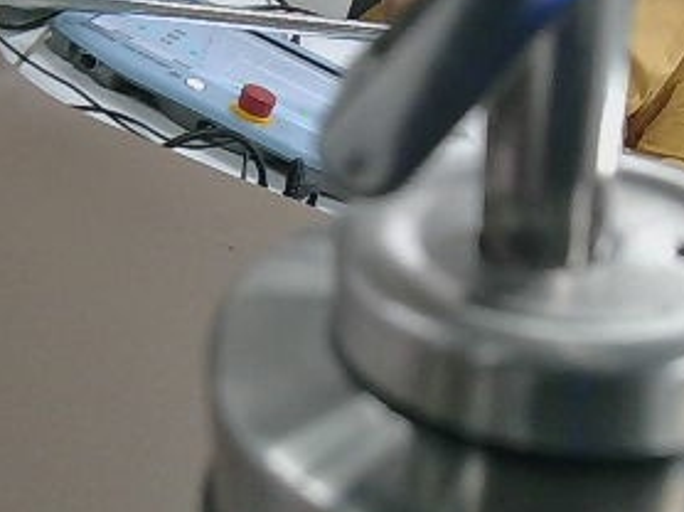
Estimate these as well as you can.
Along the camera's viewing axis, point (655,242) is 15.5 cm out.
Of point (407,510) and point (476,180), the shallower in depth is point (407,510).
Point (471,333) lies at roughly 13.3 cm from the camera.
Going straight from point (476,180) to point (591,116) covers 2.4 cm.
